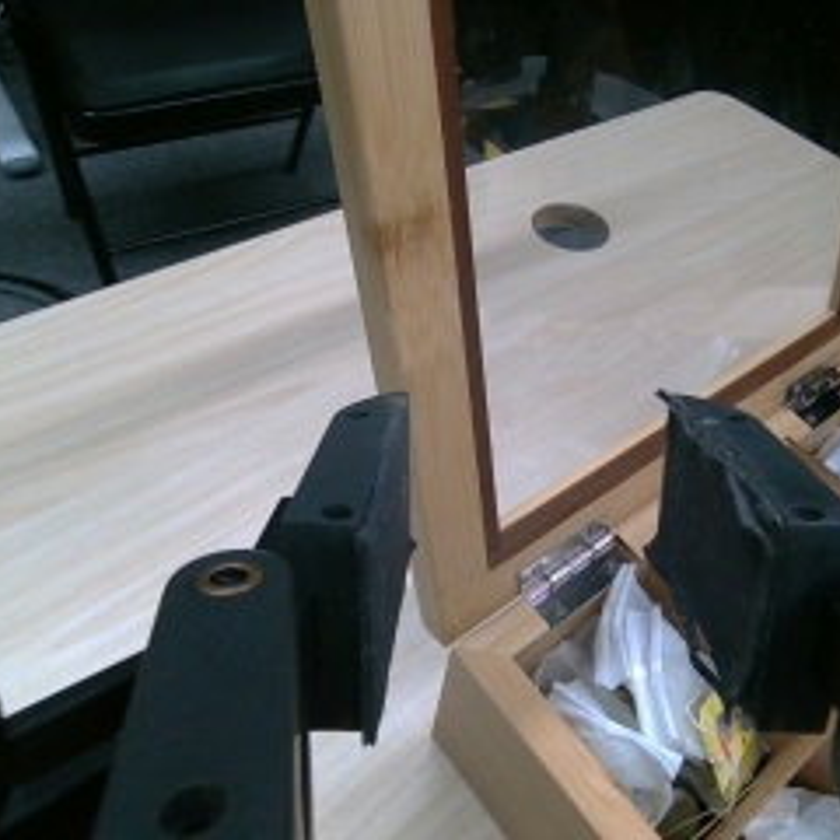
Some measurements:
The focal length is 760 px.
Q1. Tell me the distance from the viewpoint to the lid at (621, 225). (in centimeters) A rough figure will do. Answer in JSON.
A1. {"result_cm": 20}

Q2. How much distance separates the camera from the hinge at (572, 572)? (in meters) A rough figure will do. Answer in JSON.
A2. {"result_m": 0.23}

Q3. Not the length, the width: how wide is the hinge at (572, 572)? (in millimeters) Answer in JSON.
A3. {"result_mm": 17}

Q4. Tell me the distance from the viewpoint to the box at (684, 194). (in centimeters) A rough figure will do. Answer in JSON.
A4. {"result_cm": 21}

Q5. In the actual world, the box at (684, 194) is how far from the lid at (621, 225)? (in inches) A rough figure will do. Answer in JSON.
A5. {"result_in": 1}

